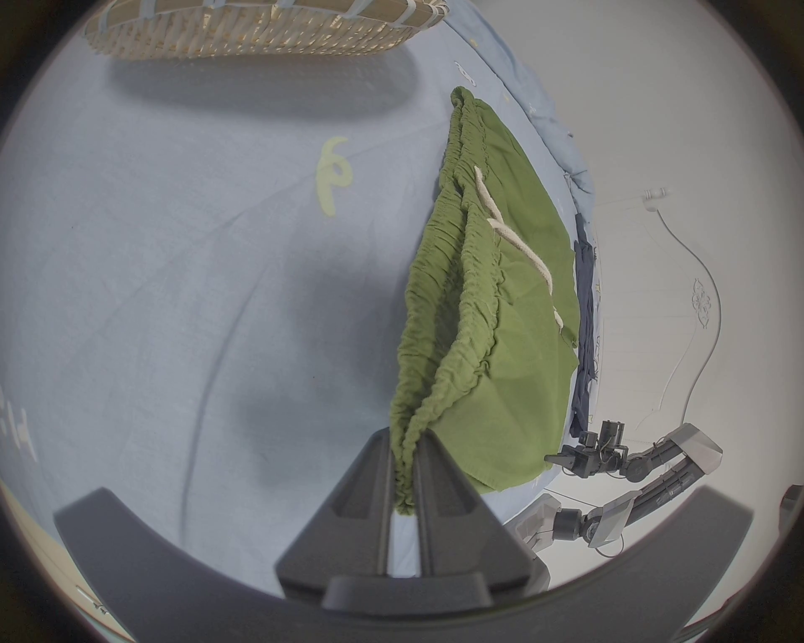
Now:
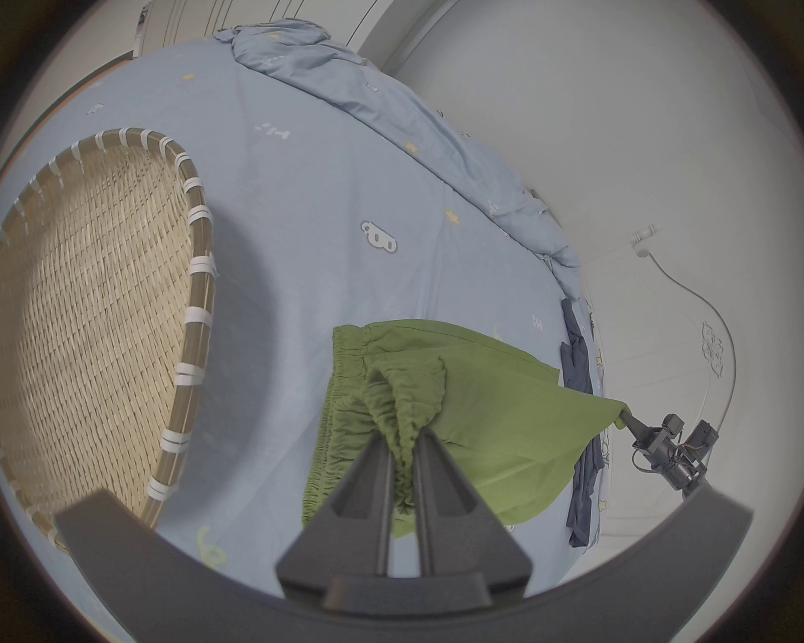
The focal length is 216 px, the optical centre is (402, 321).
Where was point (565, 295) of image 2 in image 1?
[579, 213]
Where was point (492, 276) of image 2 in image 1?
[532, 148]
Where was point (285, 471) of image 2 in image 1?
[426, 137]
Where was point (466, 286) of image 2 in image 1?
[518, 137]
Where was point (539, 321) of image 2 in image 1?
[561, 207]
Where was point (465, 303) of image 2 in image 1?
hidden
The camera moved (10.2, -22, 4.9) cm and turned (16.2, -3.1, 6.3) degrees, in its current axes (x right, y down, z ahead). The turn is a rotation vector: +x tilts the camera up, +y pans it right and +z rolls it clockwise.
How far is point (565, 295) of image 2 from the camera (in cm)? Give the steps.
Match in image 1: (579, 213)
Lens distortion: too large to triangulate
Depth by eye ≈ 72.3 cm
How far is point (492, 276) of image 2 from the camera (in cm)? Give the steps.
Match in image 1: (532, 148)
Lens distortion: too large to triangulate
Depth by eye ≈ 38.9 cm
